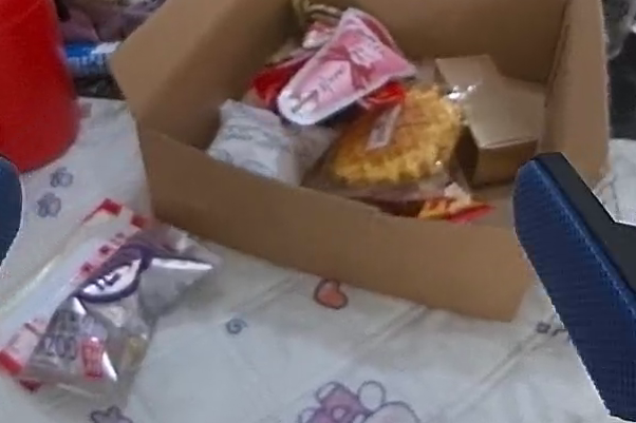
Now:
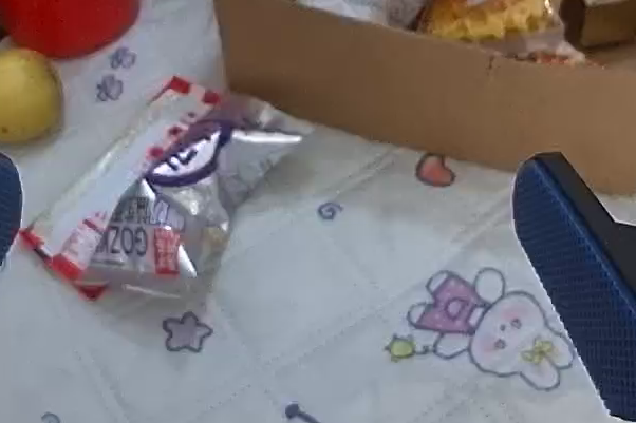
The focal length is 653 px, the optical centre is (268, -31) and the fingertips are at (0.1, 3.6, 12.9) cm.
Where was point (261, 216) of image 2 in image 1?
[176, 329]
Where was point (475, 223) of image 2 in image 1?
[363, 341]
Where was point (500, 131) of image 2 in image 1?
[386, 266]
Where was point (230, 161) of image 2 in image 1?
[150, 283]
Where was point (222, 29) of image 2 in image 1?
[146, 165]
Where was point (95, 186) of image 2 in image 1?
[35, 293]
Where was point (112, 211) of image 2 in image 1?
[48, 319]
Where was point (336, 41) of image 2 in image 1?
[242, 189]
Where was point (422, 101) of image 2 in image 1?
[318, 239]
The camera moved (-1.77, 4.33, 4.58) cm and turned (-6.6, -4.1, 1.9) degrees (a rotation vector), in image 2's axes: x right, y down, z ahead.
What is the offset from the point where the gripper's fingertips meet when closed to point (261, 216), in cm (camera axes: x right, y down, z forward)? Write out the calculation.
In image 1: (176, 329)
Lens distortion: too large to triangulate
Estimated depth ≈ 30.0 cm
Right of the camera ≈ -0.3 cm
Down from the camera ≈ 12.0 cm
From the fingertips = (right, down, depth) − fingertips = (-0.3, 12.0, 30.0) − (0.1, 3.6, 12.9) = (-0.4, 8.4, 17.1) cm
Between the fingers? no
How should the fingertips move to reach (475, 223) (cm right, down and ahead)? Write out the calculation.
In image 1: (363, 341)
Lens distortion: too large to triangulate
Estimated depth ≈ 28.1 cm
Right of the camera ≈ 9.8 cm
Down from the camera ≈ 12.0 cm
From the fingertips = (right, down, depth) − fingertips = (9.8, 12.0, 28.1) − (0.1, 3.6, 12.9) = (9.7, 8.4, 15.2) cm
Between the fingers? no
